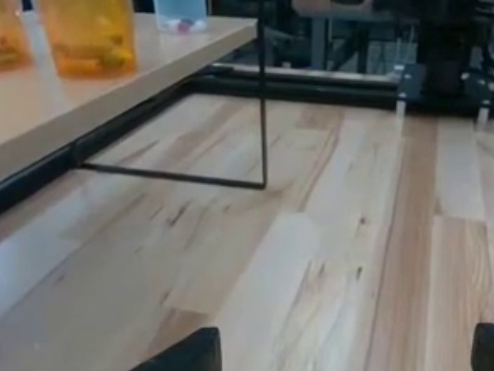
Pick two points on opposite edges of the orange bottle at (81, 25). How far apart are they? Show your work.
True size: about 4.1 cm
Edge pixels: (45, 28), (132, 22)
Apparent size = sqrt((132 - 45)^2 + (28 - 22)^2) = 87 px
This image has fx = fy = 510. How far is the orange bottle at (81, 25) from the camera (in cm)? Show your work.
Depth = focal length * true size / apparent size = 510 * 4.1 / 87 = 24.0 cm
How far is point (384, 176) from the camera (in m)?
0.509
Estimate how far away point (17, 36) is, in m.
0.257
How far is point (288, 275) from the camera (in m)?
0.361
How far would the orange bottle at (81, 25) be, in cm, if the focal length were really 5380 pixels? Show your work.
Depth = focal length * true size / apparent size = 5380 * 4.1 / 87 = 253.5 cm
